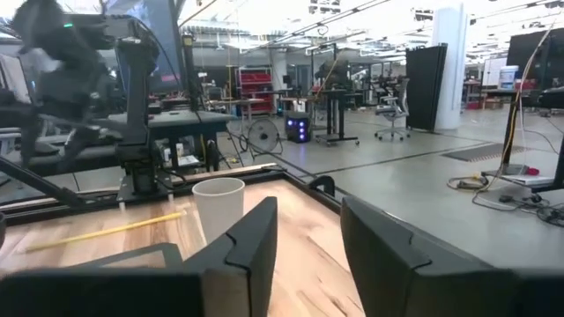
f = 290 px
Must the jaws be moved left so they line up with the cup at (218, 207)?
Yes.
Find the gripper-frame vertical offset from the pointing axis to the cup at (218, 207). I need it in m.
Down by 0.160 m.
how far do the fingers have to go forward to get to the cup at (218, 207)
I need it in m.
About 0.277 m.
